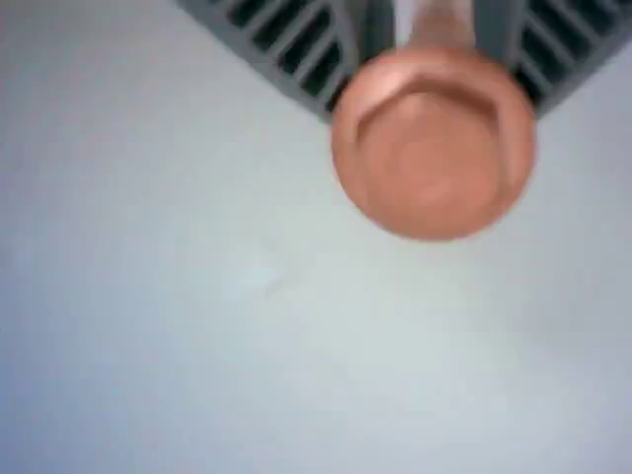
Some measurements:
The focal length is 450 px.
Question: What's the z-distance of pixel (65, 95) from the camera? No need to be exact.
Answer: 15 cm

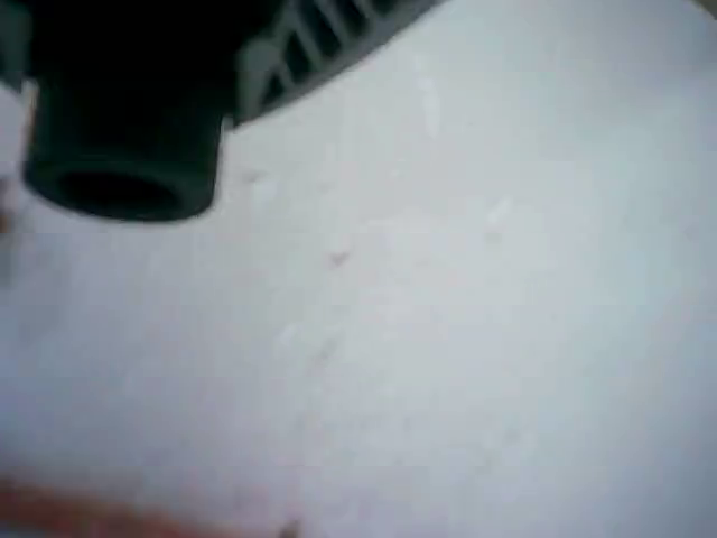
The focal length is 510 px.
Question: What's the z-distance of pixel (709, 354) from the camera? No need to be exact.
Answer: 21 cm

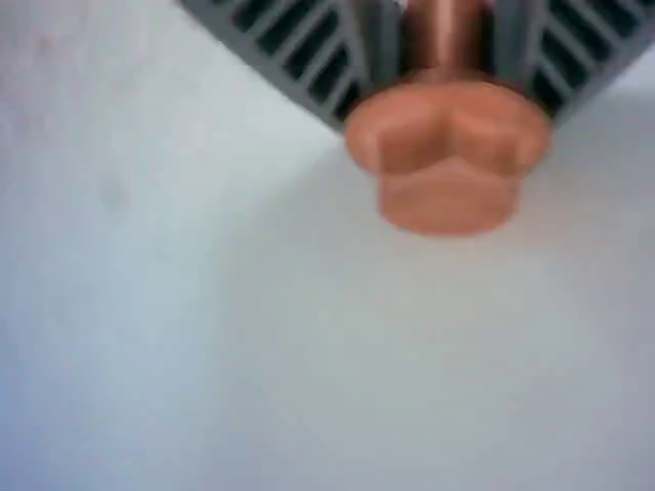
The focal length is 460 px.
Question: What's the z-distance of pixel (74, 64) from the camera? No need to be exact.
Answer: 10 cm

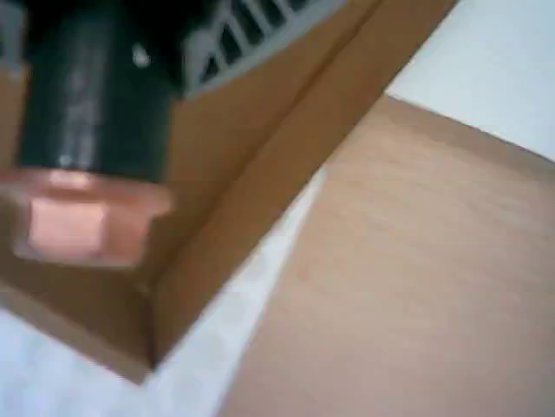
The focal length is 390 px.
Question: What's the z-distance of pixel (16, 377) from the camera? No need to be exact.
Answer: 24 cm

